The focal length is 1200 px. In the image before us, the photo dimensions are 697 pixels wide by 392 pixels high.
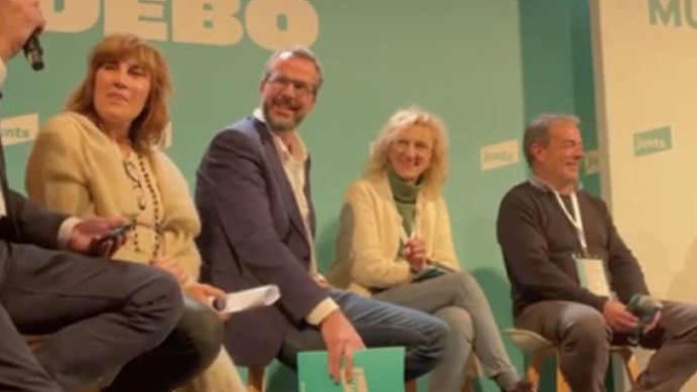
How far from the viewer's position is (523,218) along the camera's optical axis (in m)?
3.59

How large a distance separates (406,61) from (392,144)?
0.54 meters

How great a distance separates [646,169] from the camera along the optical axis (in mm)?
4007

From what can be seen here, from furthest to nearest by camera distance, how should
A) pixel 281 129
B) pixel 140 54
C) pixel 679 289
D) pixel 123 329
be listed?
pixel 679 289, pixel 281 129, pixel 140 54, pixel 123 329

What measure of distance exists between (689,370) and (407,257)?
844 mm

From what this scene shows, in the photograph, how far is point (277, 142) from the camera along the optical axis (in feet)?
10.5

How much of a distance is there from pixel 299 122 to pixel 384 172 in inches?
15.9

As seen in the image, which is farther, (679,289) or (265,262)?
(679,289)

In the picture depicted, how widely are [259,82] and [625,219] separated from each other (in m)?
1.26

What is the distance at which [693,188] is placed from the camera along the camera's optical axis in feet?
13.4

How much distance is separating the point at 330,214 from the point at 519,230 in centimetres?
61

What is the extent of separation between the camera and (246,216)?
2967 mm

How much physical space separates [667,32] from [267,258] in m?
1.90

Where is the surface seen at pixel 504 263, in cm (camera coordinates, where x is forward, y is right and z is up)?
(393, 50, -22)

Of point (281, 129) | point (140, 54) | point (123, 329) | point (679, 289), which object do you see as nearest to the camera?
point (123, 329)

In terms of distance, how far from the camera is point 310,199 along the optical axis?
129 inches

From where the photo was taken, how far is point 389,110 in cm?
393

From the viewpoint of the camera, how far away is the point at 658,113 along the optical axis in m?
4.06

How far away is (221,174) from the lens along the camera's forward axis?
303 cm

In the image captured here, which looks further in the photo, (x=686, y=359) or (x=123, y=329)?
(x=686, y=359)

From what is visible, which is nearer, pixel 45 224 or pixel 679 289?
pixel 45 224

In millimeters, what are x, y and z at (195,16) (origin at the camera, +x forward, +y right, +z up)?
(3733, -479, 563)

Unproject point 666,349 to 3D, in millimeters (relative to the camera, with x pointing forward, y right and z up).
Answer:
(3441, 888, -429)
